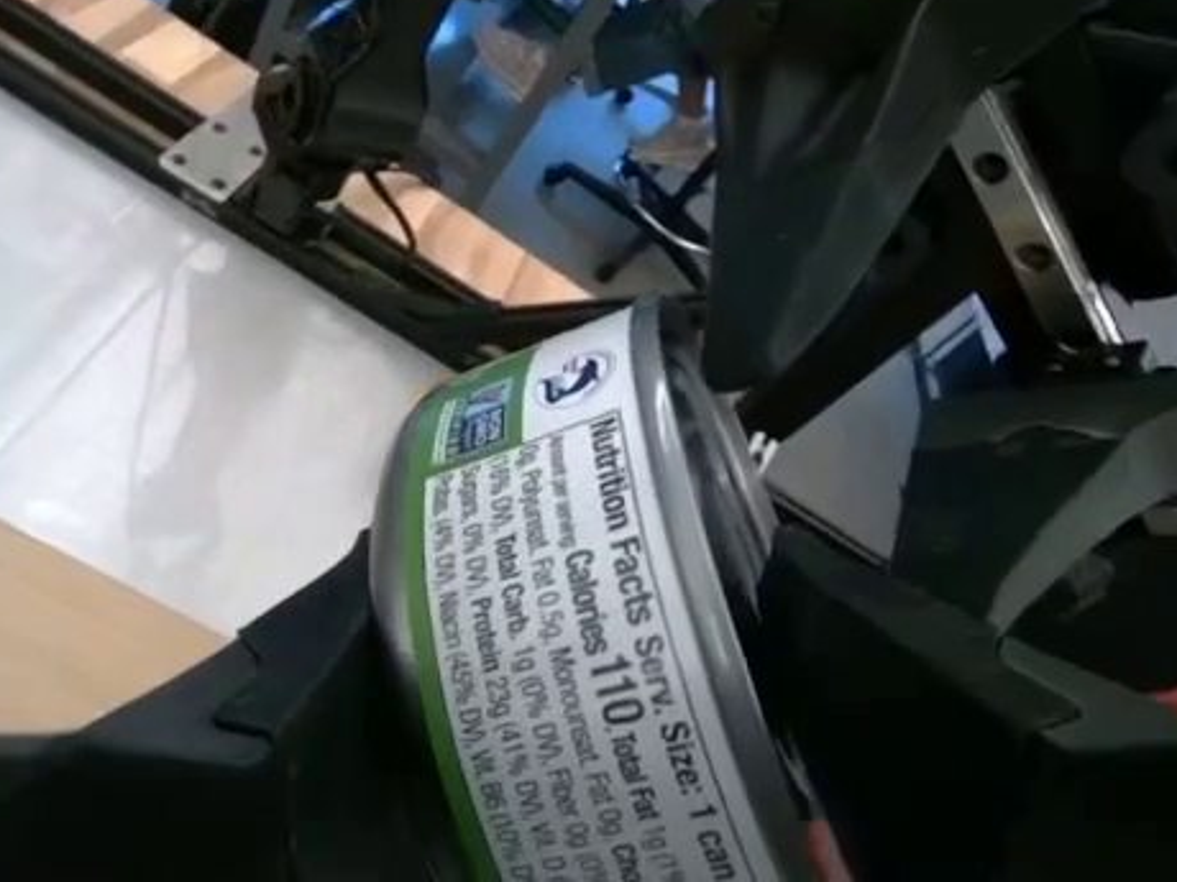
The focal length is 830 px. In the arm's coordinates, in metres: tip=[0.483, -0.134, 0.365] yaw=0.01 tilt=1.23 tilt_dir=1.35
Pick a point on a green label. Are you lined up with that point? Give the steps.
Green label: pixel (553, 630)
Where the gripper would land if it went straight down: (586, 574)
Gap right in the picture ≈ -0.017 m
Gap up in the picture ≈ -0.023 m
Picture right, in the arm's axes = (cos(yaw), sin(yaw)) = (cos(0.01), sin(0.01)) = (1.000, 0.010)
Picture up, in the arm's axes = (-sin(yaw), cos(yaw)) = (-0.010, 1.000)
Move = gap right × picture right + gap up × picture up = -0.017 × (1.000, 0.010) + (-0.023) × (-0.010, 1.000) = (-0.017, -0.023) m
Goal = tip + move = (0.483, -0.134) + (-0.017, -0.023) = (0.466, -0.157) m
Length of the move = √((-0.017)² + (-0.023)²) = 0.029 m
Lined up (within 0.02 m)? 0.029 ≥ 0.02, so no
